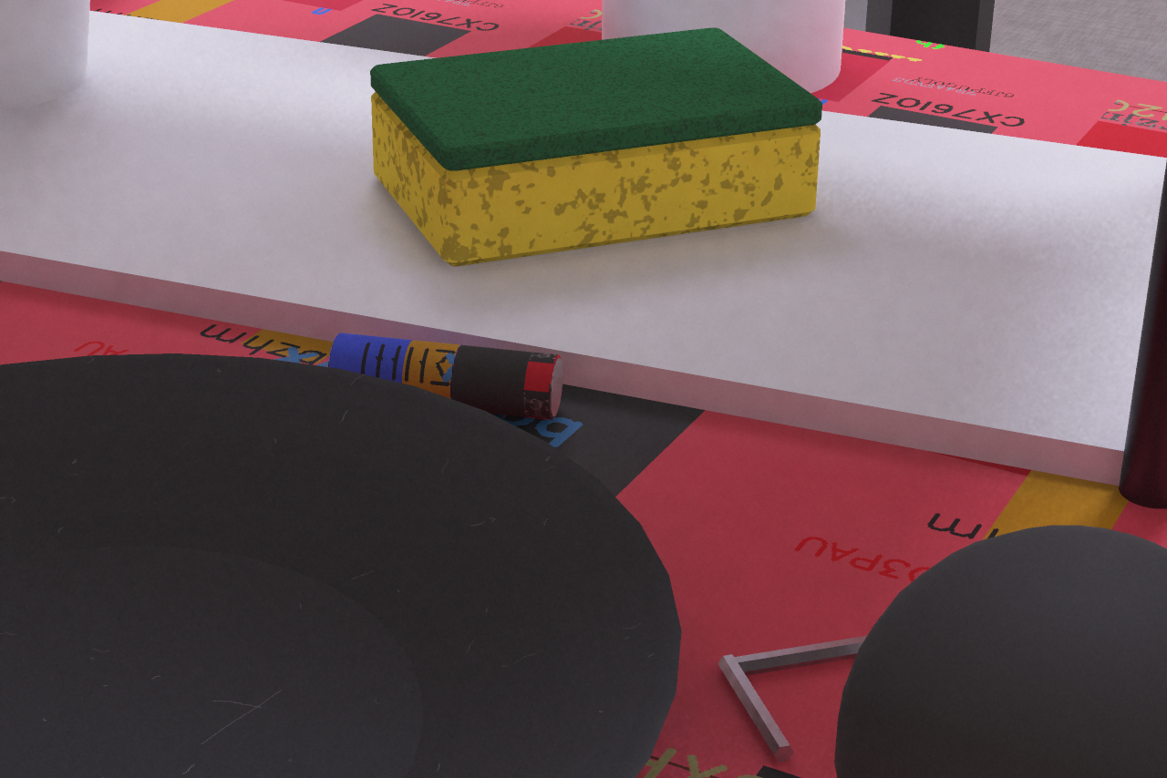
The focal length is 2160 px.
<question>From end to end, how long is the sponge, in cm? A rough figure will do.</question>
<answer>12 cm</answer>
